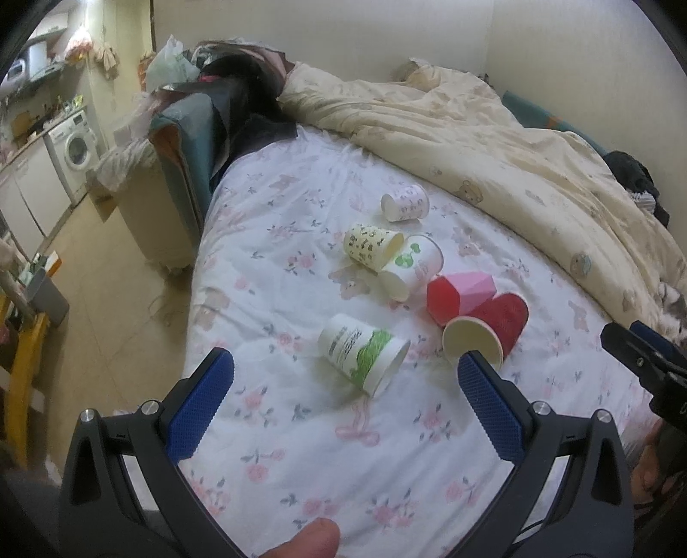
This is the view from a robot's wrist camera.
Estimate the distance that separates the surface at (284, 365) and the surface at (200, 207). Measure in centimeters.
36.6 centimeters
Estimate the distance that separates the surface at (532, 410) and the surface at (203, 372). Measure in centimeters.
11.7 centimeters
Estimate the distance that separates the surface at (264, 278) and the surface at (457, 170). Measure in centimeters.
45.9 centimeters
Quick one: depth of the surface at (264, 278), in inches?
14.3 inches
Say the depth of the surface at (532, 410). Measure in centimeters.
6.1 centimeters
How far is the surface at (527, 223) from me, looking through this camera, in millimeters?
435 millimeters
